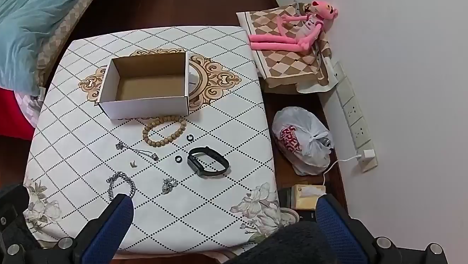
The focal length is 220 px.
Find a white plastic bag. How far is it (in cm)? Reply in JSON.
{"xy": [304, 141], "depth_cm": 75.1}
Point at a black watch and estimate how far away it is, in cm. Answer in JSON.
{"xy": [208, 164], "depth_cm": 41.4}
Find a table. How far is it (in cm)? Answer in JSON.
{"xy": [85, 123], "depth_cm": 42.5}
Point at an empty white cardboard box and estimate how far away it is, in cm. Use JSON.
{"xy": [145, 87], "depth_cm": 47.5}
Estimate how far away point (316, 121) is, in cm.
81.4
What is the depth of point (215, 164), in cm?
41.5
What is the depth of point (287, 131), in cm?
77.9
